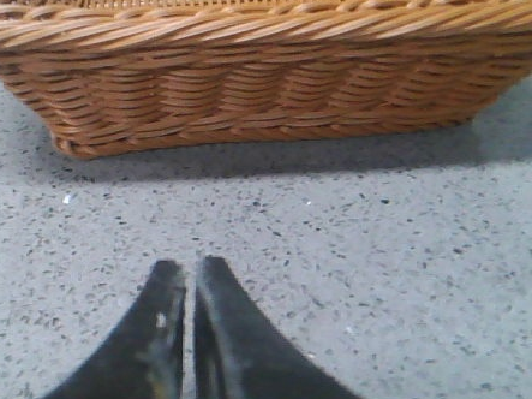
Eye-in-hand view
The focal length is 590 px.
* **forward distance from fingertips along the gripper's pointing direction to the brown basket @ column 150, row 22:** 8.0 cm
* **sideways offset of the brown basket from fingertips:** Left: 0.9 cm
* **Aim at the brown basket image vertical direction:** Up
